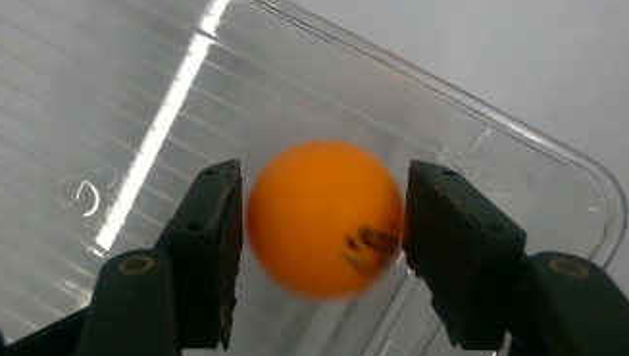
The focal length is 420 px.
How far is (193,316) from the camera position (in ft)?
0.24

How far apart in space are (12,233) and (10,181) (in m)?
0.02

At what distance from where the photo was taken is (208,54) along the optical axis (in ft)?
0.50

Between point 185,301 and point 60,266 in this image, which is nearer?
point 185,301

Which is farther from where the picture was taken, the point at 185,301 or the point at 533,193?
the point at 533,193

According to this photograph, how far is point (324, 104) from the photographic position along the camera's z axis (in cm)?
15.4

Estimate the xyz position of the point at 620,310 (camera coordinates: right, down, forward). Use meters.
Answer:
(0.042, 0.018, 0.060)

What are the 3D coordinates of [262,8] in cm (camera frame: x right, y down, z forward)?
(-1.9, -6.3, 15.3)

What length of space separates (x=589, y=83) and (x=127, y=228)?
178mm

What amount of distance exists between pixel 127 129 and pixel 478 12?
136 mm

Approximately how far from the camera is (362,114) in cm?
15.5

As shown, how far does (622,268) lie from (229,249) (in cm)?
14.9

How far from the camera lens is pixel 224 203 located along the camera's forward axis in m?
0.08

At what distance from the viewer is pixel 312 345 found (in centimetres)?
16.3

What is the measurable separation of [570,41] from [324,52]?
86 mm

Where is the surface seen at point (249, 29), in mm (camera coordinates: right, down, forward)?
(-25, -55, 153)

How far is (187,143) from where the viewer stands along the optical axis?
156 mm

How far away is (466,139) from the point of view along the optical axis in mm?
155

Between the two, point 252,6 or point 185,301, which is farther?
point 252,6

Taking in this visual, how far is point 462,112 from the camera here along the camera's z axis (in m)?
0.15

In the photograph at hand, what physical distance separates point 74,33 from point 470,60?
149 millimetres
